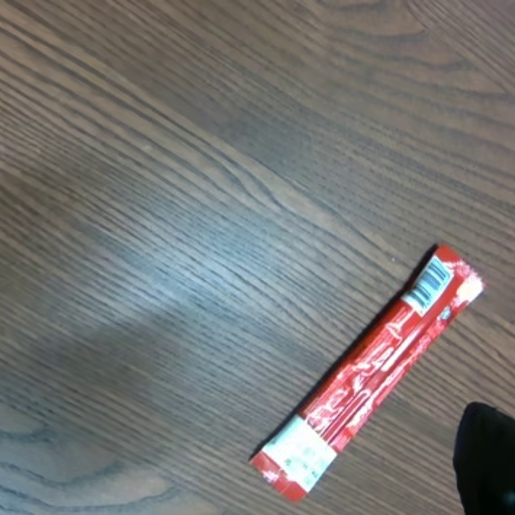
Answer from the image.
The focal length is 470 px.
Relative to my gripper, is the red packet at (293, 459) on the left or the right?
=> Right, no doubt.
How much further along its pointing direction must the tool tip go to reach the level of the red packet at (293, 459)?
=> About 3.8 in along the axis.
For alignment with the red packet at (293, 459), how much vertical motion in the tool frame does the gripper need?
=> About 4.7 in down.
